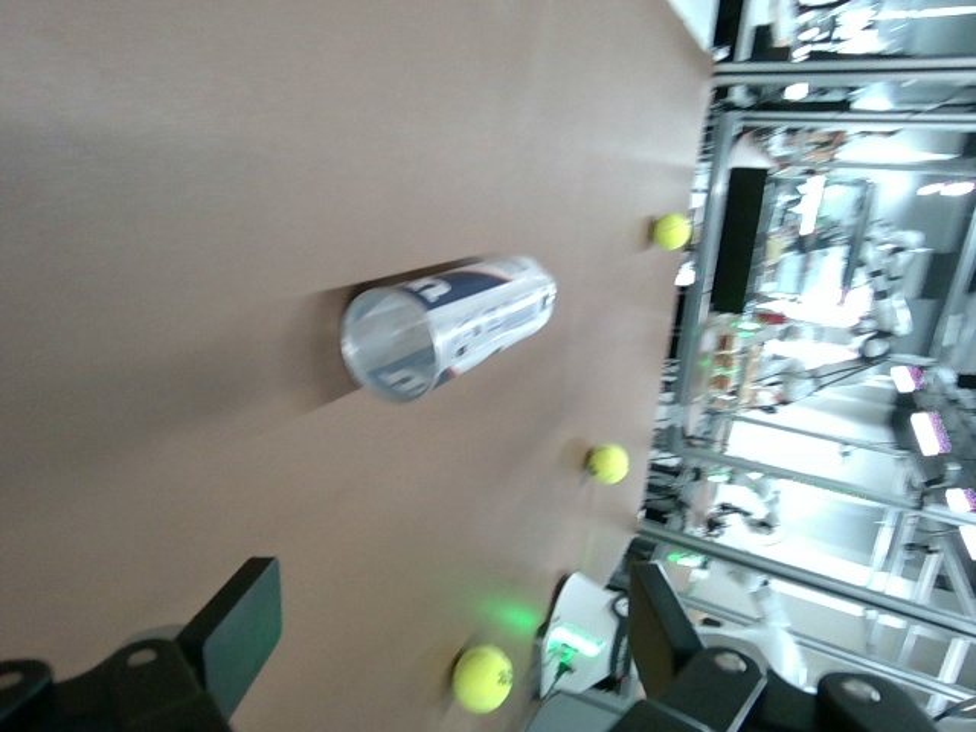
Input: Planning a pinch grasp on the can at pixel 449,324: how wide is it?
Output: Approx. 7 cm.
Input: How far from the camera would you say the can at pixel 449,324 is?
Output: Approx. 38 cm.
